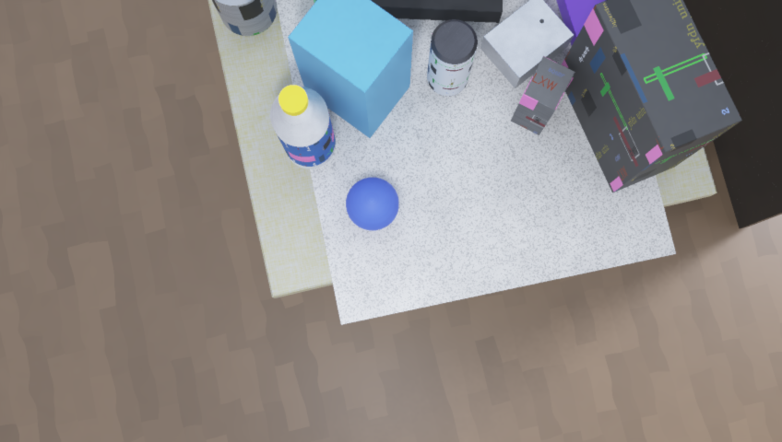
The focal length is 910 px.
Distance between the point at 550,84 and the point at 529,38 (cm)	11.1
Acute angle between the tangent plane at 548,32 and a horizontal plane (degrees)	0
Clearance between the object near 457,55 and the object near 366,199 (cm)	13.5
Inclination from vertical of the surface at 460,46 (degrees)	90
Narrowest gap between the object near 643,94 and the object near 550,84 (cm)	1.4
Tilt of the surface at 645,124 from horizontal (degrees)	90
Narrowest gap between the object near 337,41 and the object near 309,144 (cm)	1.8
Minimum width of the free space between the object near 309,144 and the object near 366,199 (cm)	4.9
